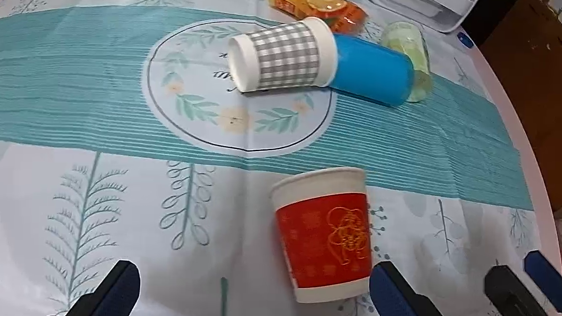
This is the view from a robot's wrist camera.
Question: Viewed in portrait after a clockwise quarter-turn, does the green cup at 408,54 lie toward the bottom or top?
Answer: Bottom.

Question: Would a left-to-right scan of this photo reach the green cup at 408,54 before the grey checked cup at 284,61?
Answer: No.

Question: Which way should I slide the crop box to centre the blue cup at 371,77, right or left?
Answer: Right.

